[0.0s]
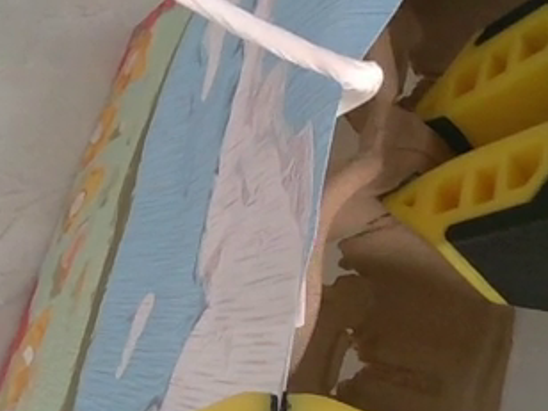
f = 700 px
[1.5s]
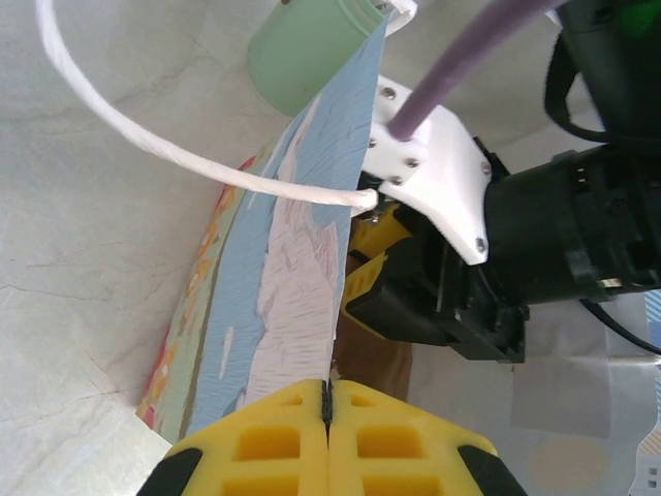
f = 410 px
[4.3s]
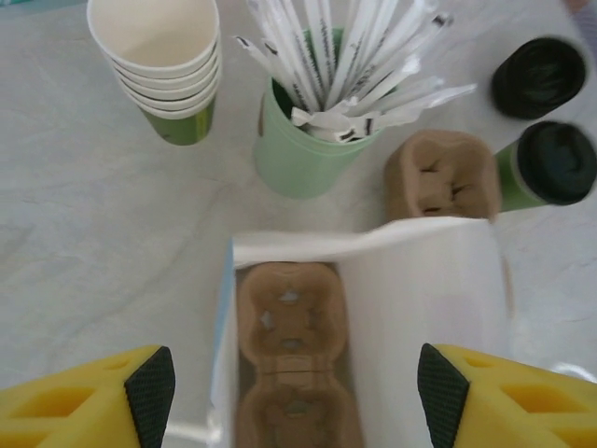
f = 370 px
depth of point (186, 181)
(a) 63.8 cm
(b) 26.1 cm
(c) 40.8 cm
c
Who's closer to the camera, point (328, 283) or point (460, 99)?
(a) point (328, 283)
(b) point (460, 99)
a
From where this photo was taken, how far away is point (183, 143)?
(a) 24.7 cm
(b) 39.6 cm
b
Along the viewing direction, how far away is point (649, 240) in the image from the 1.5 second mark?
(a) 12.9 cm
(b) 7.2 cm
a
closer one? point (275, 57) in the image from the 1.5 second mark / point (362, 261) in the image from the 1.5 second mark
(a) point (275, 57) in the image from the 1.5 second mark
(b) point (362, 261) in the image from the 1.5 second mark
b
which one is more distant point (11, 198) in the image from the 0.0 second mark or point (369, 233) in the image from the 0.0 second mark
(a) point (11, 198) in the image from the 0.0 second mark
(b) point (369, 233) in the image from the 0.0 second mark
a
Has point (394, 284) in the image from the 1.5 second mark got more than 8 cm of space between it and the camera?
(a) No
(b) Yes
b
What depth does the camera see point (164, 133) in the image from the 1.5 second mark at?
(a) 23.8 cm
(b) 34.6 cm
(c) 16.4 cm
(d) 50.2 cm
b
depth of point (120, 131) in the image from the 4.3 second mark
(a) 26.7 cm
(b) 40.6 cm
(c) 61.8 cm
b
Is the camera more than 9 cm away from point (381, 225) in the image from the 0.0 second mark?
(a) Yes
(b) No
a
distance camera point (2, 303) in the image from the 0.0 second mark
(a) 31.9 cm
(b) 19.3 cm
a
